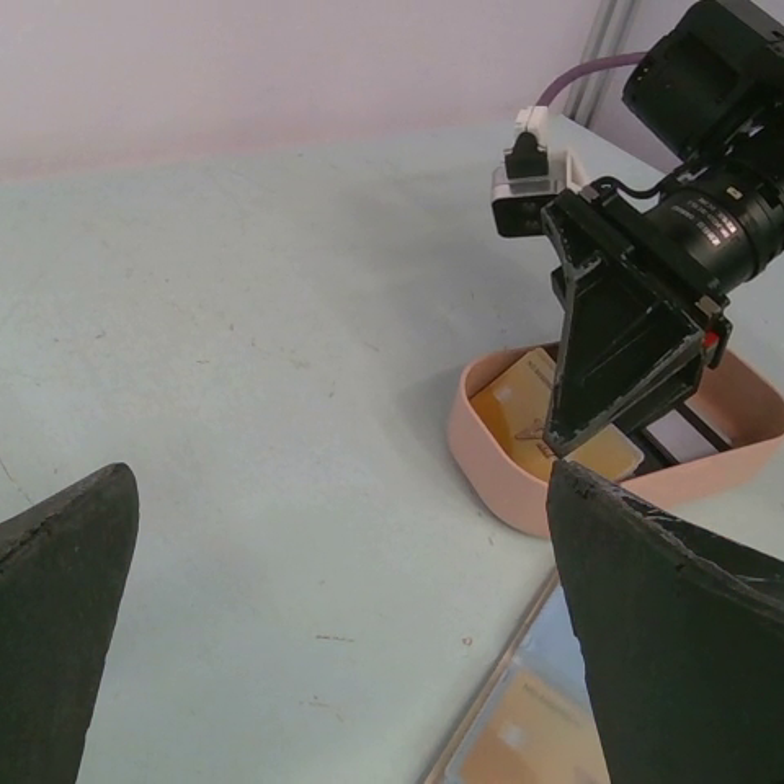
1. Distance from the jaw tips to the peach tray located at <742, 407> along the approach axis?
6.8 inches
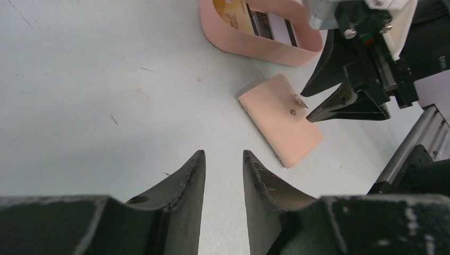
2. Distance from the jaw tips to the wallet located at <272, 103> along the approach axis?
4.7 inches
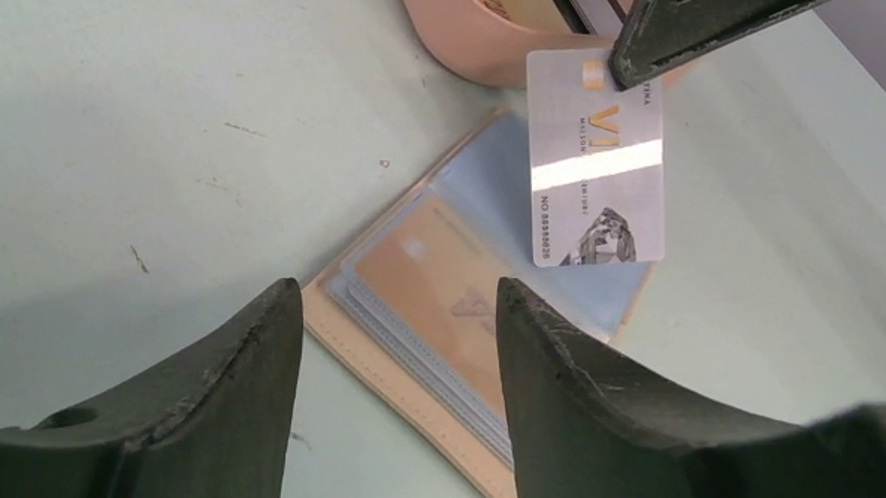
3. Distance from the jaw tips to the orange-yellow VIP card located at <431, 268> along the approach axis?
2.2 inches
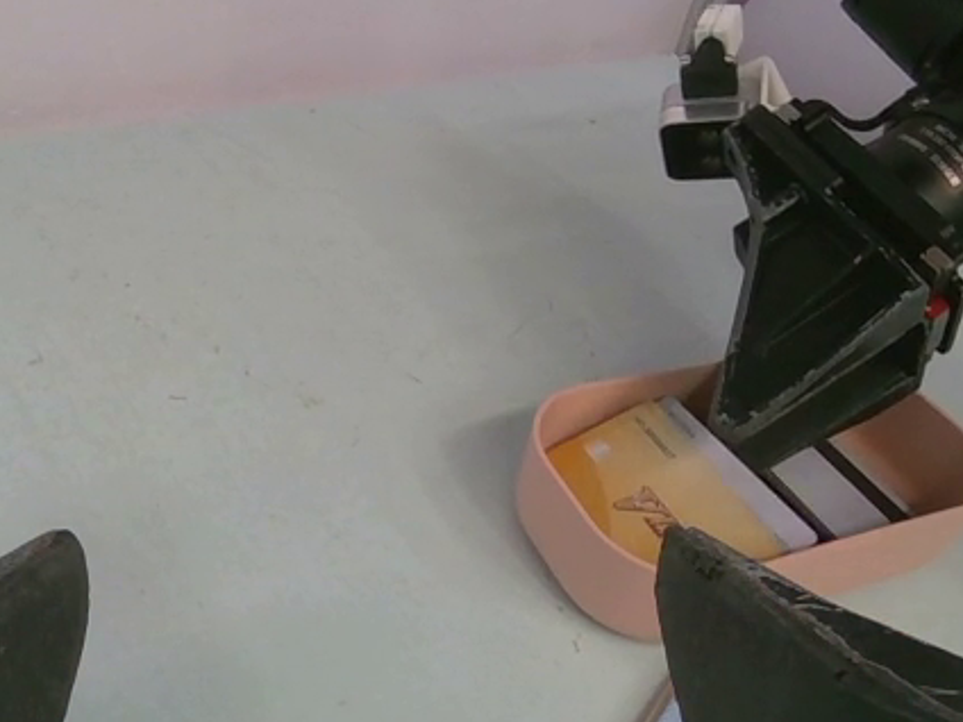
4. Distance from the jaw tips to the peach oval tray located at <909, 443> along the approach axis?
7.1 inches
